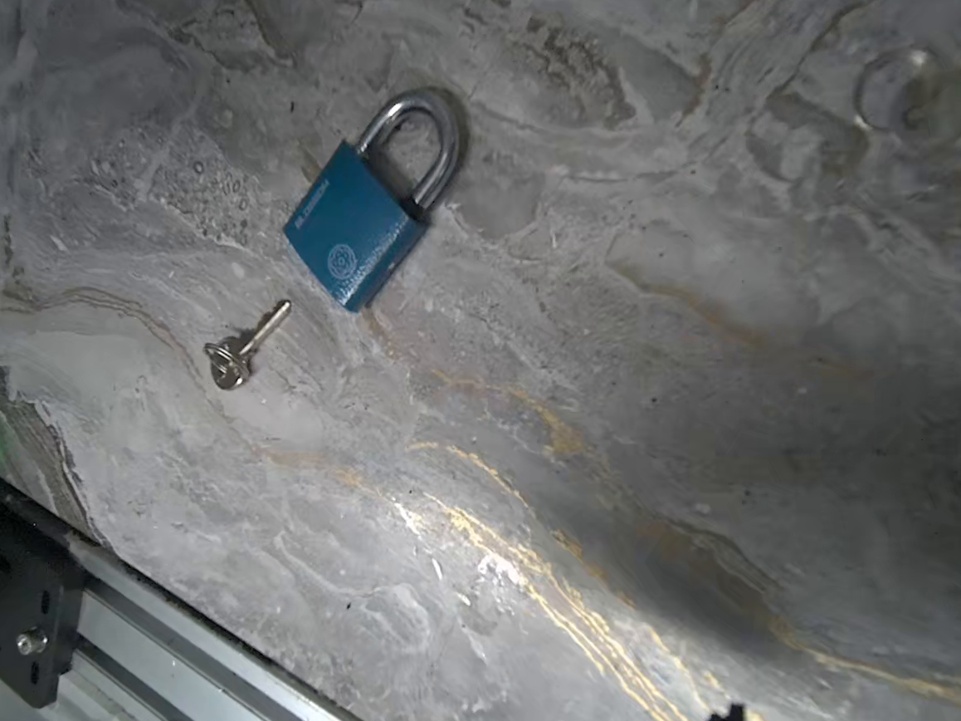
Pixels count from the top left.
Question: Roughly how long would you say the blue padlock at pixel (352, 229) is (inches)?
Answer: Probably 2.5 inches.

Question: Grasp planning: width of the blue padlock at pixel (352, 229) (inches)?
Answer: About 1.4 inches.

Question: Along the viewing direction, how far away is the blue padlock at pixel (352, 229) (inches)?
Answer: The depth is 6.8 inches.

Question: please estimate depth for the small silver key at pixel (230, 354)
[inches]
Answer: Maybe 8.4 inches.

